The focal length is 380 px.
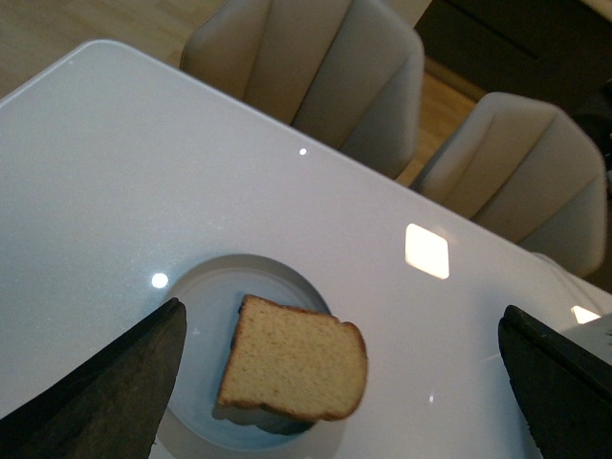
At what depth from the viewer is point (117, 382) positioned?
0.07 m

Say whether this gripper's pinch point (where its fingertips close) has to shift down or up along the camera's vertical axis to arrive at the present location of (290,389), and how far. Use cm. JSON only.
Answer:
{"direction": "down", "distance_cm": 12.3}

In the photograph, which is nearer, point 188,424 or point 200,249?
point 188,424

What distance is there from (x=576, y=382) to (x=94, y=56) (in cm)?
68.8

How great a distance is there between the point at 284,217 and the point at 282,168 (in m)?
0.10

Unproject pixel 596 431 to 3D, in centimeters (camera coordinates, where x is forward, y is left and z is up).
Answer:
(7.0, -5.4, -3.7)

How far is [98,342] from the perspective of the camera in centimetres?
34.8

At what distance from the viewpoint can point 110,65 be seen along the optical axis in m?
0.58

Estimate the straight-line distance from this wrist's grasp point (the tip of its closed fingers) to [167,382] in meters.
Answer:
0.04

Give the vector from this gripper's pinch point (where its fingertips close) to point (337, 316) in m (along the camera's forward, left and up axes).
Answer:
(0.365, -0.030, -0.079)

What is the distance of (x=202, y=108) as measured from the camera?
611 mm

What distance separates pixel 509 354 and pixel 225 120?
597mm

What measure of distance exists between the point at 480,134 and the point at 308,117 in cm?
34.5

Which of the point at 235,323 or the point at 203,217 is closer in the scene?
the point at 235,323

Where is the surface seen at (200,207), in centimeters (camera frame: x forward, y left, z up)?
(48.6, 13.3, 3.4)

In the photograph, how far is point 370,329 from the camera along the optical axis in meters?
0.48

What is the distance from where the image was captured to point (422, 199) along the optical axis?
711mm

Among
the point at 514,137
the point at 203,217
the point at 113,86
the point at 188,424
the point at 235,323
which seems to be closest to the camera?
the point at 188,424

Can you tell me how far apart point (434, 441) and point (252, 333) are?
24.7 centimetres

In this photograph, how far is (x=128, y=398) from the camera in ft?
0.24

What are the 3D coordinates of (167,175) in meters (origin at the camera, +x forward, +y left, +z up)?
(0.497, 0.179, 0.078)

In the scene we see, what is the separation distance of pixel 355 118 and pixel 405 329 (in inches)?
17.41

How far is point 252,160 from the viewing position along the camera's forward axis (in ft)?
1.92

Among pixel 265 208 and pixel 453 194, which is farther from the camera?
pixel 453 194

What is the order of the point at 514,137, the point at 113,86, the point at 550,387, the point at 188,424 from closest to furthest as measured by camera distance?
the point at 550,387, the point at 188,424, the point at 113,86, the point at 514,137

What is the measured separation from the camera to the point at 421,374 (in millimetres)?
474

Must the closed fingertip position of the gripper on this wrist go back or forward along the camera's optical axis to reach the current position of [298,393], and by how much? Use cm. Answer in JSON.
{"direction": "forward", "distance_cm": 25.3}
